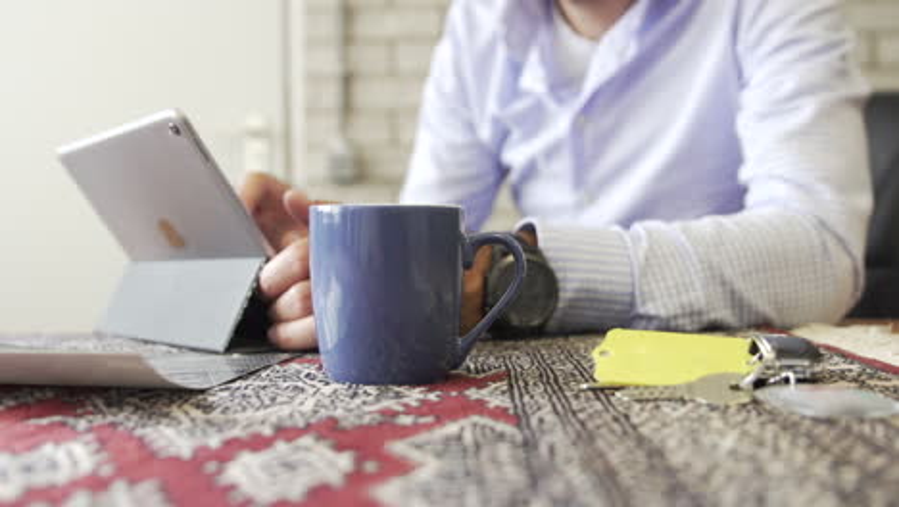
distance from pixel column 413, row 219 to the tablet case stand near column 189, row 304 is roughly 26 cm
Comparing how far the blue ceramic mug and the tablet case stand are from the camera, the nearer is the blue ceramic mug.
The estimated distance from the silver tablet near column 162, row 193 to the blue ceramic mug near column 394, row 290 is 24 cm.
